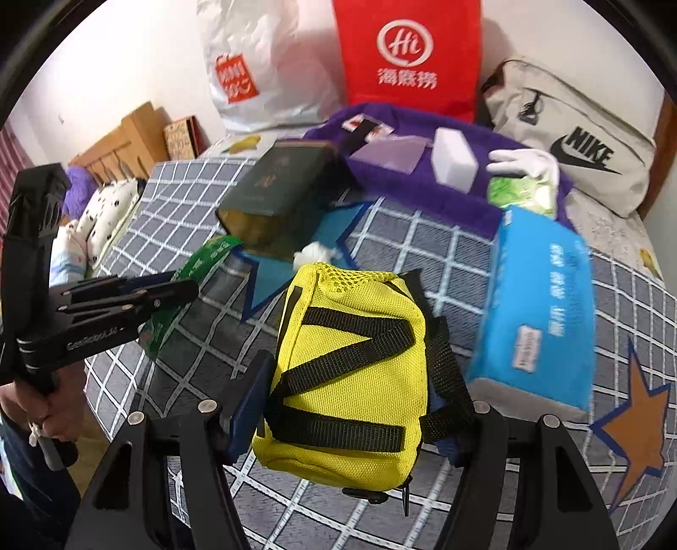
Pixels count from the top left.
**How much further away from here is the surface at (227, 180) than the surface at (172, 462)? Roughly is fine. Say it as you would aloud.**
seven inches

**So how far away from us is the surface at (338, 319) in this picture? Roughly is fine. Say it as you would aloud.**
five inches

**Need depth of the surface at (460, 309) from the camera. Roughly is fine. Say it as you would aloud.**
eight inches

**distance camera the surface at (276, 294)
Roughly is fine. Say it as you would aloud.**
nine inches

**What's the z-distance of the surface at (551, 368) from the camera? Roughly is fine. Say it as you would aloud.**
four inches

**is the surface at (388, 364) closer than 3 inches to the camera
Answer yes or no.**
no

